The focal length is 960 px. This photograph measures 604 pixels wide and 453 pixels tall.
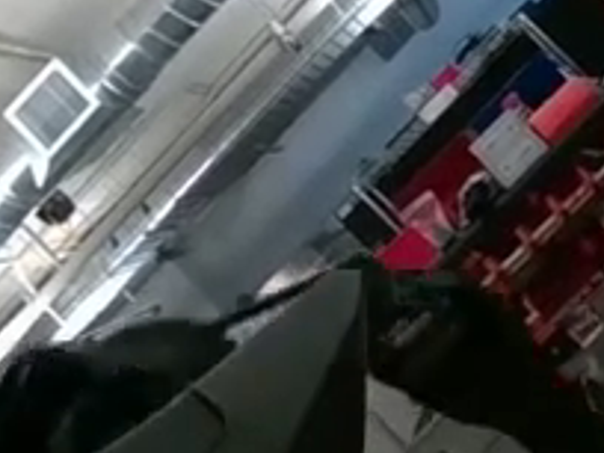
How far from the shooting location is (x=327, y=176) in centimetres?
530.5

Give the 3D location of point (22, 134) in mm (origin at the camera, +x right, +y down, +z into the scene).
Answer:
(-1191, -402, 4222)

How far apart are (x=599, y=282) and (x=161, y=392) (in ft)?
6.435

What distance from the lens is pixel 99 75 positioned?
4.147 metres

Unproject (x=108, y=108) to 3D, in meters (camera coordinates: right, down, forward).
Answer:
(-0.836, -0.523, 4.251)

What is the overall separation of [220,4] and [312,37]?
92.2 centimetres

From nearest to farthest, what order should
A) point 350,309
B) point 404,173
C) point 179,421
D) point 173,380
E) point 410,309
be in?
point 179,421 < point 350,309 < point 173,380 < point 410,309 < point 404,173

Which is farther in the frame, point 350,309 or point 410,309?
point 410,309

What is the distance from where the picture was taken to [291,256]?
17.522 ft

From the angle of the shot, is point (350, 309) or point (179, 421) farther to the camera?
point (350, 309)

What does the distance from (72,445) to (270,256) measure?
497.0 cm

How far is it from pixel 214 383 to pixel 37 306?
18.110 feet

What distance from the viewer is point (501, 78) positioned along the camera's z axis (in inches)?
174.57

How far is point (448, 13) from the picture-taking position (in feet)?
16.828

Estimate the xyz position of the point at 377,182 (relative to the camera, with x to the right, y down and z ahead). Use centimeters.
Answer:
(37.8, -22.2, 469.6)

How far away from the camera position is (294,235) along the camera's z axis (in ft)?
17.556

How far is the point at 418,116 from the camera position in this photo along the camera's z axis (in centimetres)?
448.0

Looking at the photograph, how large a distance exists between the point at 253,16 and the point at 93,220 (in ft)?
4.678

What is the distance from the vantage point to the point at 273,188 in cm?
542.5

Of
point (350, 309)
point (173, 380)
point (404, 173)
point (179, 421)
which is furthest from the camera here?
point (404, 173)

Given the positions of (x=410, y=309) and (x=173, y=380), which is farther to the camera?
(x=410, y=309)

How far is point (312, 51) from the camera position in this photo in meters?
5.142

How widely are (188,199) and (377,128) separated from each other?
1.151 metres
